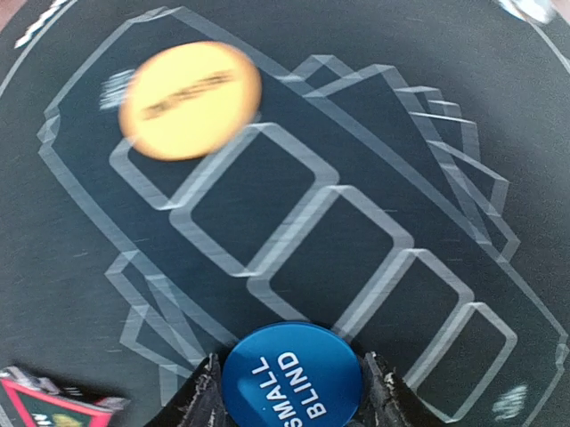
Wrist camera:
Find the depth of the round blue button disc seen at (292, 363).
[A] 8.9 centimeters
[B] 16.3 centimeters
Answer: [A] 8.9 centimeters
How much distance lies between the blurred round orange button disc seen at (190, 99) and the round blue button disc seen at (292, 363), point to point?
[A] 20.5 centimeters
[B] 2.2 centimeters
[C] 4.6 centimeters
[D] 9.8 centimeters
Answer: [D] 9.8 centimeters
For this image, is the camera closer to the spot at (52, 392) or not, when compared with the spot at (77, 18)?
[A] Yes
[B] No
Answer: [A] Yes
